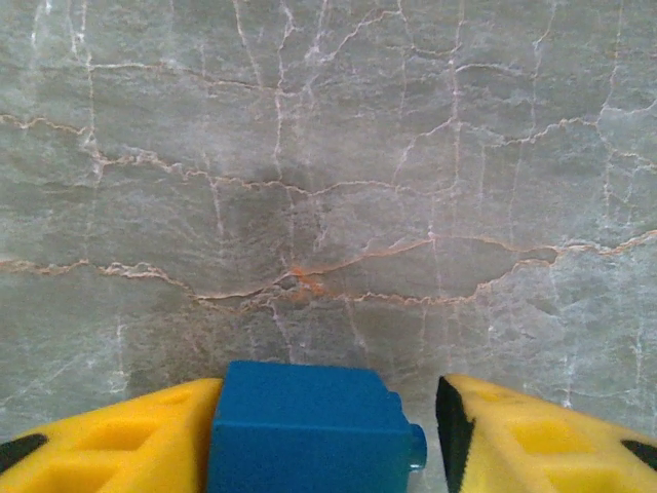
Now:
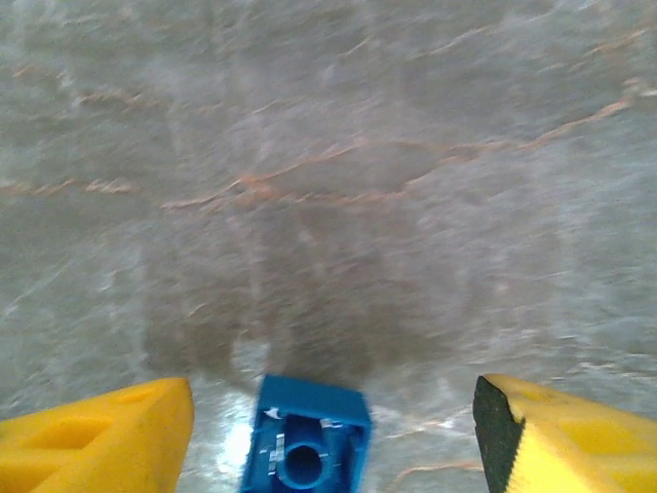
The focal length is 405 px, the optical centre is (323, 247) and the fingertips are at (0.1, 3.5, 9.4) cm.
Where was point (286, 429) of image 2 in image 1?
out of view
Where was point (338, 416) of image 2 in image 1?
out of view
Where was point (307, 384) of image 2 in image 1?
out of view
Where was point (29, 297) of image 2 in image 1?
[21, 398]
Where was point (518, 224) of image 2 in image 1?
[592, 336]
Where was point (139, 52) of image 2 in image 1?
[181, 112]
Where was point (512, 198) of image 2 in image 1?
[589, 308]
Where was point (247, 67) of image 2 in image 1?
[310, 140]
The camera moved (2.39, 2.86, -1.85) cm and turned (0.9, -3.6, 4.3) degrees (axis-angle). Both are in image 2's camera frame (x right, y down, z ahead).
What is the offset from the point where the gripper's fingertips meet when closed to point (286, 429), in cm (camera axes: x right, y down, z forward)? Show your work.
In image 1: out of view, so can't triangulate
Estimated depth ≈ 10.8 cm
Right of the camera = (x - centre x) * depth / focal length = (286 - 323) * 10.8 / 405 = -1.0 cm
Down from the camera = (y - centre y) * depth / focal length = (429 - 247) * 10.8 / 405 = 4.9 cm
From the fingertips = (right, down, depth) - fingertips = (-1.0, 4.9, 10.8) - (0.1, 3.5, 9.4) = (-1.1, 1.4, 1.4) cm
If I closed now, would that point be between the fingertips? no
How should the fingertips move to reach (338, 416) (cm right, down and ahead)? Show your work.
In image 1: out of view, so can't triangulate
Estimated depth ≈ 10.5 cm
Right of the camera = (x - centre x) * depth / focal length = (338 - 323) * 10.5 / 405 = 0.4 cm
Down from the camera = (y - centre y) * depth / focal length = (416 - 247) * 10.5 / 405 = 4.4 cm
From the fingertips = (right, down, depth) - fingertips = (0.4, 4.4, 10.5) - (0.1, 3.5, 9.4) = (0.3, 0.9, 1.1) cm
If I closed now, would that point be between the fingertips? maybe
